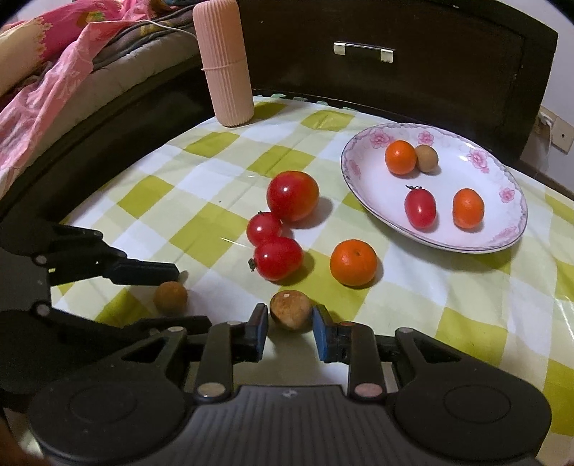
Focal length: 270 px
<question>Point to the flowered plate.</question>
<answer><509, 215></answer>
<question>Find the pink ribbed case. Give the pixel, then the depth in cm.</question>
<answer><224, 65>, 27.0 centimeters</answer>
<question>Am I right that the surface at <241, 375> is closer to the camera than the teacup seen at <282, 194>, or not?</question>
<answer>I can't see the teacup here.</answer>
